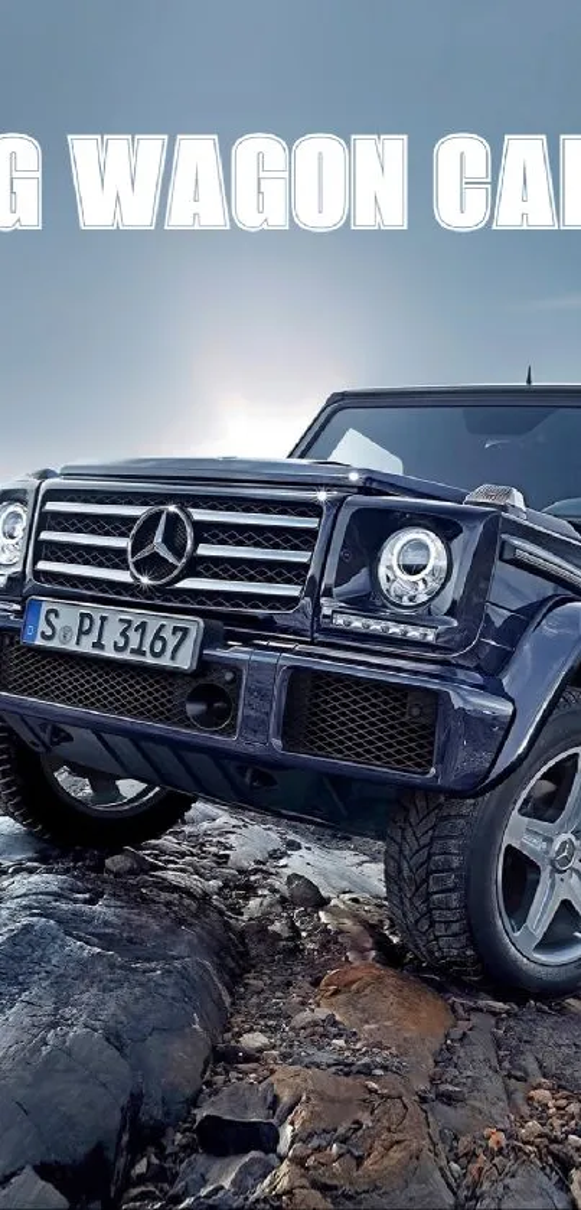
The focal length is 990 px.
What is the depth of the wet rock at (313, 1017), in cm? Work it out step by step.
Endpoints: (290, 1021), (331, 1014)
True size ≈ 9.5 cm
Size in pixels = sqrt((331 - 290)^2 + (1021 - 1014)^2) = 42 px
Distance from the camera = focal length * true size / size in pixels = 990 * 9.5 / 42 = 223.9 cm
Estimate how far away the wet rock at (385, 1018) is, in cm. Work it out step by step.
Endpoints: (322, 978), (432, 1072)
True size ≈ 34.0 cm
Size in pixels = sqrt((432 - 322)^2 + (1072 - 978)^2) = 145 px
Distance from the camera = focal length * true size / size in pixels = 990 * 34.0 / 145 = 232.1 cm
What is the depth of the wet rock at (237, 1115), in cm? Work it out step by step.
Endpoints: (194, 1126), (278, 1126)
True size ≈ 15.7 cm
Size in pixels = 278 - 194 = 84 px
Distance from the camera = focal length * true size / size in pixels = 990 * 15.7 / 84 = 185.0 cm
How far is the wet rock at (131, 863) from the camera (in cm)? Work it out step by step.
Endpoints: (104, 872), (158, 866)
True size ≈ 17.0 cm
Size in pixels = sqrt((158 - 104)^2 + (872 - 866)^2) = 54 px
Distance from the camera = focal length * true size / size in pixels = 990 * 17.0 / 54 = 311.7 cm
